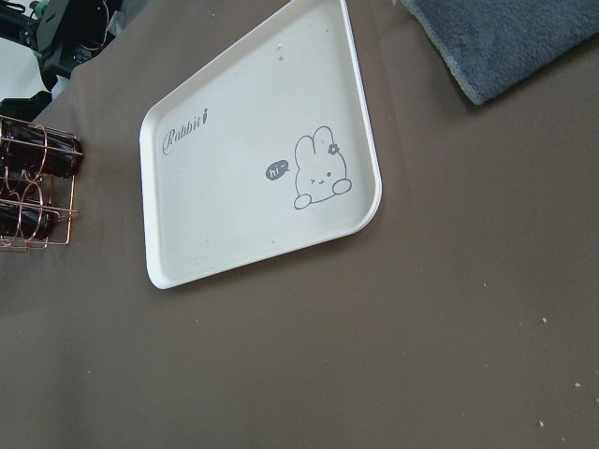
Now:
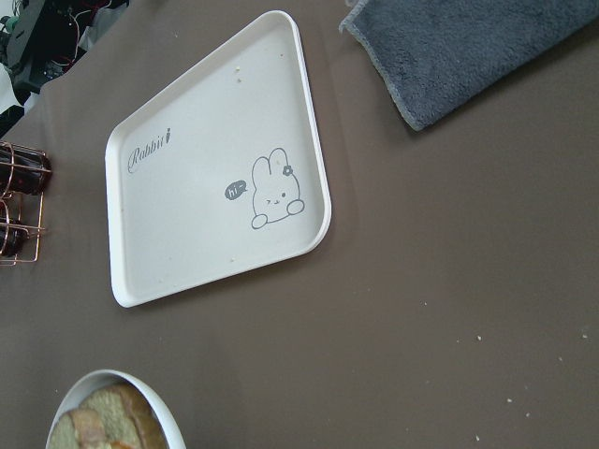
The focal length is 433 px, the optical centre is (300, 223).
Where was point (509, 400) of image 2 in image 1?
[578, 384]
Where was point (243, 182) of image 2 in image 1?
[285, 162]
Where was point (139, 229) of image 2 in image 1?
[175, 211]
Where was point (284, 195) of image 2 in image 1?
[329, 174]
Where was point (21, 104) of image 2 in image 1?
[49, 89]
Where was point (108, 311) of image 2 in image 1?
[142, 294]
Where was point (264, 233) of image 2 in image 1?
[308, 213]
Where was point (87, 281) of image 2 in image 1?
[120, 263]
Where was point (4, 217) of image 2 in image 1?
[36, 200]
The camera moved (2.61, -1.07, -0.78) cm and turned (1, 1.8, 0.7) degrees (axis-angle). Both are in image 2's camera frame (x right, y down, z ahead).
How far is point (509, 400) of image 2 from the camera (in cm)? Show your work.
Same point in image 1: (578, 384)
Lens distortion: small
Corrected for the turn = (578, 384) rotated by (-1, -1.8, -0.7) degrees = (563, 386)
Shift in x = 563 − 509 = 54 px
Pixels from centre = 563 − 300 = 263 px
Depth = (focal length × move right − pixels from centre × move ahead) / shift = (433 × 2.61 − 263 × (-0.78)) / 54 = (1130.13 − (-205.14)) / 54 = 1335.27 / 54 = 24.7 cm
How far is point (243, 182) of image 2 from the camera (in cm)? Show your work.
Same point in image 1: (285, 162)
Lens distortion: small
Corrected for the turn = (285, 162) rotated by (-1, -1.8, -0.7) degrees = (271, 170)
Shift in x = 271 − 243 = 28 px
Pixels from centre = 271 − 300 = -29 px
Depth = (focal length × move right − pixels from centre × move ahead) / shift = (433 × 2.61 − (-29) × (-0.78)) / 28 = (1130.13 − 22.62) / 28 = 1107.51 / 28 = 39.6 cm
